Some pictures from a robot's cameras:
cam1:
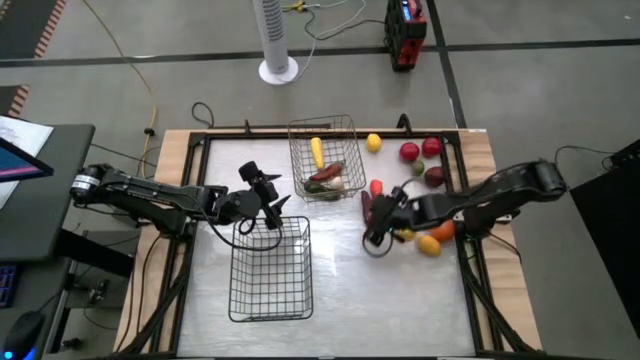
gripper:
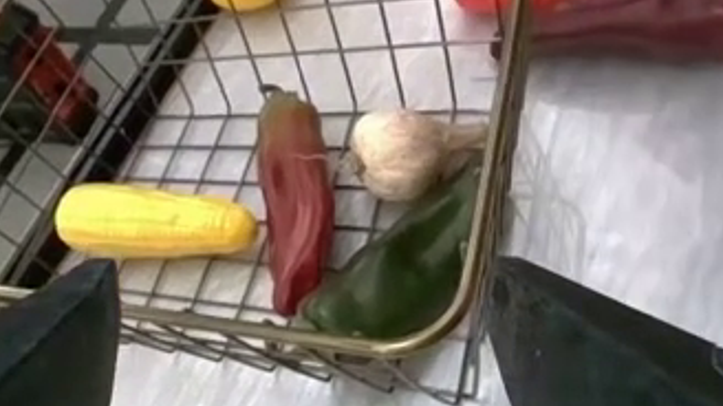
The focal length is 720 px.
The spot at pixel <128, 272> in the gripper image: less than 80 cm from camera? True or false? true
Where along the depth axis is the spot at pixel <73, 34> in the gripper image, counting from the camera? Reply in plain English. The picture puts the spot at pixel <73, 34> in the gripper image at a depth of 213.2 cm.
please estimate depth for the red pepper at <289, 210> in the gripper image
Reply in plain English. The picture puts the red pepper at <289, 210> in the gripper image at a depth of 34.1 cm.
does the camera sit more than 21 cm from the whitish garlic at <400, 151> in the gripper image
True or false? true
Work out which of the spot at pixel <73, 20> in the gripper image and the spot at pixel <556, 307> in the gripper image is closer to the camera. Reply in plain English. Of the spot at pixel <73, 20> in the gripper image and the spot at pixel <556, 307> in the gripper image, the shallower in depth is the spot at pixel <556, 307> in the gripper image.
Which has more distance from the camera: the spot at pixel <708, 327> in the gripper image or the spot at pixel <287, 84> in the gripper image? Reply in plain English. Comparing the spot at pixel <708, 327> in the gripper image and the spot at pixel <287, 84> in the gripper image, the more distant object is the spot at pixel <287, 84> in the gripper image.
